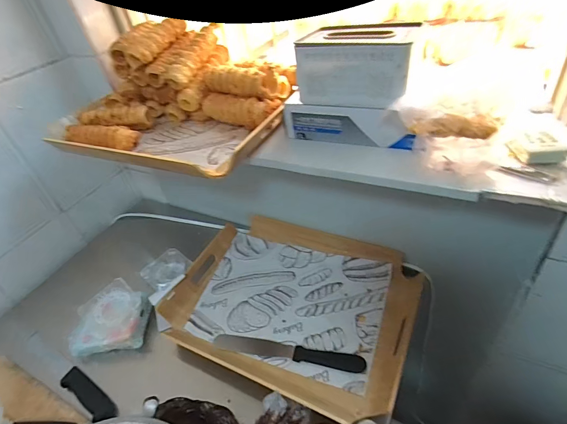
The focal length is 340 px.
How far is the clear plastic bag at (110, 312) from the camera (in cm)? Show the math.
Endpoints: (77, 313), (151, 313)
True size ≈ 14.3 cm
Apparent size = 151 - 77 = 74 px
Distance = focal length × true size / apparent size = 340 × 14.3 / 74 = 65.7 cm
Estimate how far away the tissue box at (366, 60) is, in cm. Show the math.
Endpoints: (295, 62), (410, 62)
True size ≈ 16.0 cm
Apparent size = 410 - 295 = 115 px
Distance = focal length × true size / apparent size = 340 × 16.0 / 115 = 47.3 cm
